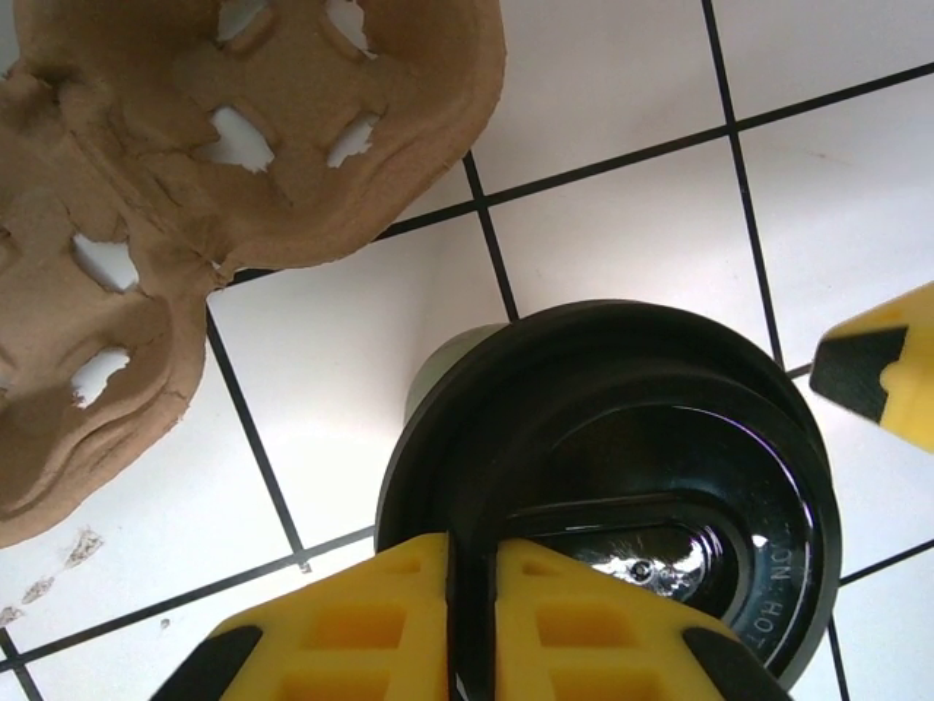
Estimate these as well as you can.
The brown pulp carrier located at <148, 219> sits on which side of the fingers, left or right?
My answer: left.
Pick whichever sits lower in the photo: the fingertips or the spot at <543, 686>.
The spot at <543, 686> is lower in the photo.
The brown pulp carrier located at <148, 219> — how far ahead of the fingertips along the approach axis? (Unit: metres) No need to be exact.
Roughly 0.07 metres.
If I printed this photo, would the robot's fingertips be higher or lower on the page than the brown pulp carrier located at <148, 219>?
In the photo, the robot's fingertips appear lower than the brown pulp carrier located at <148, 219>.
